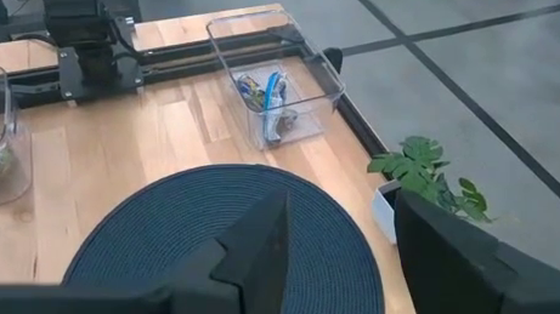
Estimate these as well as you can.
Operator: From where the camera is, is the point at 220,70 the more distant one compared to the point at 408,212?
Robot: yes
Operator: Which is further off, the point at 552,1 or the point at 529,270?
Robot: The point at 552,1 is further away.
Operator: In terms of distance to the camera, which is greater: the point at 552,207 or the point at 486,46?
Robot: It would be the point at 486,46.
